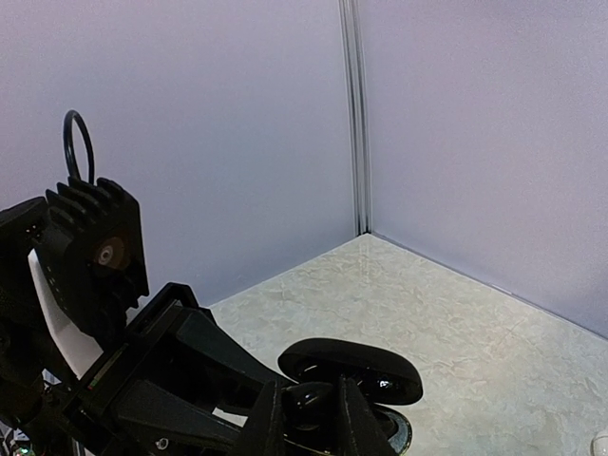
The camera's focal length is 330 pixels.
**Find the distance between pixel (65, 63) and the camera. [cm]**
Looks like 36.5 cm.

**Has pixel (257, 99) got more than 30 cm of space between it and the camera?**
Yes.

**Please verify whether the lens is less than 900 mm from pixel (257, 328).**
Yes.

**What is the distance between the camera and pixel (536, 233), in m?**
Estimated at 0.454 m.

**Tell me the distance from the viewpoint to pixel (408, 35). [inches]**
About 21.1 in.

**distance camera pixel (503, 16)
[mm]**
370 mm, roughly.

